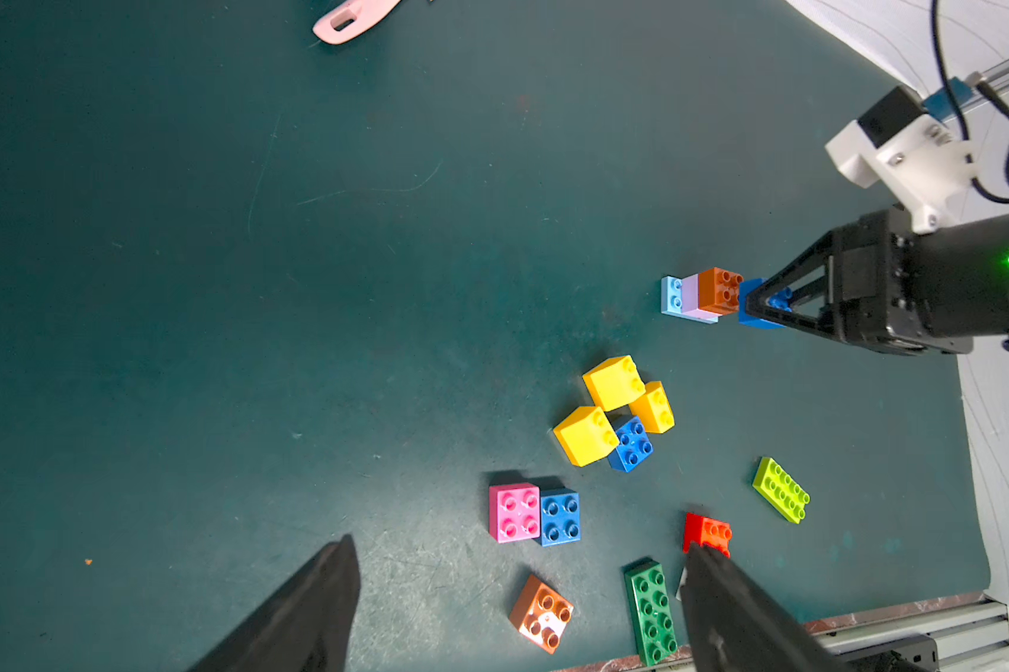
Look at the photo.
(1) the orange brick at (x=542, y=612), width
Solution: 3.8 cm
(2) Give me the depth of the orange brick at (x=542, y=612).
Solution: 27.1 cm
